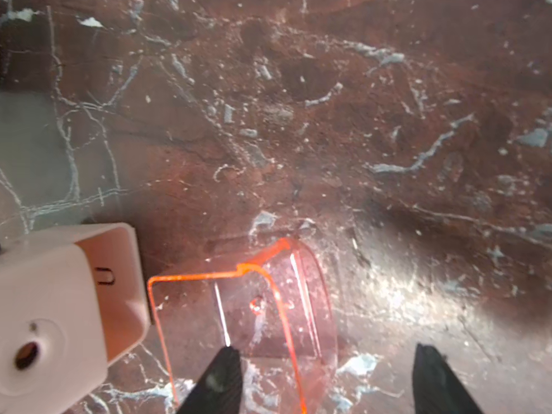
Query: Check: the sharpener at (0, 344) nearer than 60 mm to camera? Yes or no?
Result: No
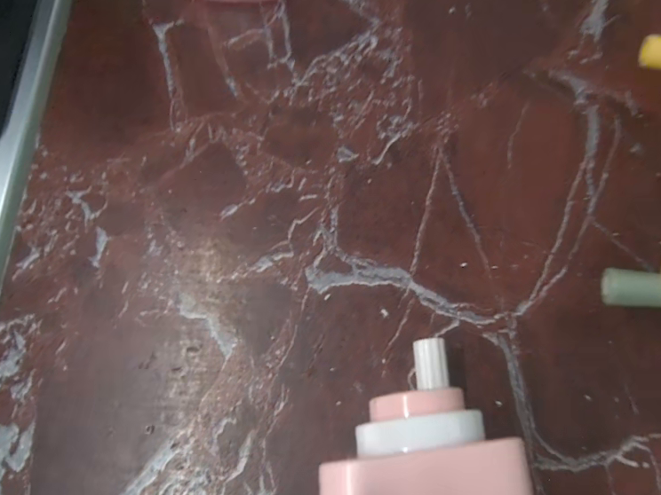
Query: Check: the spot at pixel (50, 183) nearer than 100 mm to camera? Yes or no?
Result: No
